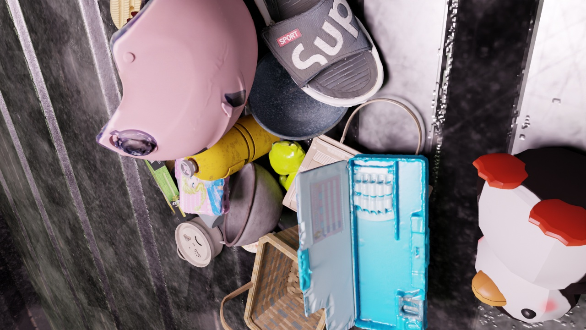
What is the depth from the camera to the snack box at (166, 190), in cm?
88.1
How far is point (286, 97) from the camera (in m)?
0.534
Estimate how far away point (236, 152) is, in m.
0.599
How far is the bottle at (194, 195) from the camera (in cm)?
84.9
